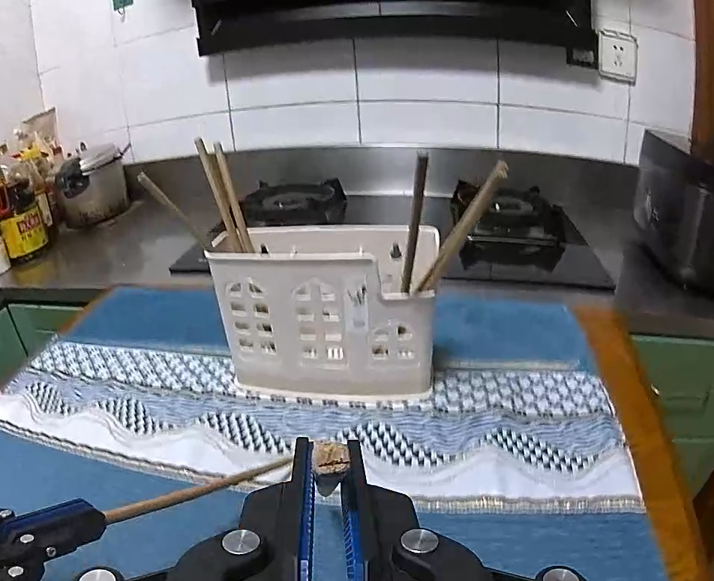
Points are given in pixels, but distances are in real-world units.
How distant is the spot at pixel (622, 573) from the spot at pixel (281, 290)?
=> About 34 centimetres
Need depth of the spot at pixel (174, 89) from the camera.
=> About 108 centimetres
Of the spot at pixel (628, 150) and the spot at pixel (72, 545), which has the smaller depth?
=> The spot at pixel (72, 545)
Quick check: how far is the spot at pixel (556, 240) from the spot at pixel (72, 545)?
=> About 83 centimetres
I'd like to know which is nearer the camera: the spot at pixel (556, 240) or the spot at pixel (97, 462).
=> The spot at pixel (97, 462)
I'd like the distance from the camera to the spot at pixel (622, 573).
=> About 23 centimetres
